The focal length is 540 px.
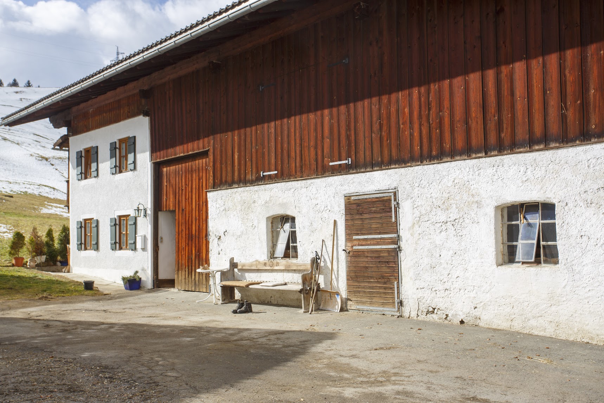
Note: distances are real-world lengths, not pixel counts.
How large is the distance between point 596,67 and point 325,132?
14.8ft

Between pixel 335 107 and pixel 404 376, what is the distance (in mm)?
5657

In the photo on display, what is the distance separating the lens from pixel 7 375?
5094mm

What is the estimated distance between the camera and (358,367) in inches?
216

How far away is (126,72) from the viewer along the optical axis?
13500mm

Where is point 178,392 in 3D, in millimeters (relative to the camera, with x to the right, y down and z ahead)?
(-1034, 1600, 4504)

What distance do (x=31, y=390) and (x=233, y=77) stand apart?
836 centimetres

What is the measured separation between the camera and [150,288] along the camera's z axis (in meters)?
14.0

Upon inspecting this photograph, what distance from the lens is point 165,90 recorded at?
13.7 m

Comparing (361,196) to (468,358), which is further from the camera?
(361,196)

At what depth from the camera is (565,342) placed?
6543mm

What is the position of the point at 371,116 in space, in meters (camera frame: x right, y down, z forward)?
(1.17, -1.43, 9.07)

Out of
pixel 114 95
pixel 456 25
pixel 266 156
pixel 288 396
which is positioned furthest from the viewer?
pixel 114 95

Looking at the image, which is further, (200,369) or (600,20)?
(600,20)

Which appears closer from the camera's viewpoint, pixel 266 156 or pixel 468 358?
pixel 468 358

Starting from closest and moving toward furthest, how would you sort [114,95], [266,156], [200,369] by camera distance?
[200,369] → [266,156] → [114,95]

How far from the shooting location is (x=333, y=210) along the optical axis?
9555mm

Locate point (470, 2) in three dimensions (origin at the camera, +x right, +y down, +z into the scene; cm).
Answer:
(245, -289, 782)

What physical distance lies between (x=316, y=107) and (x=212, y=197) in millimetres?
3558

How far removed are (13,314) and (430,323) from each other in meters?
7.18

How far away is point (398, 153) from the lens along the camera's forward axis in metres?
8.65

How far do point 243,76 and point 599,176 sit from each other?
7.31 metres

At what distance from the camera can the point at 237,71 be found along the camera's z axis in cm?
1160
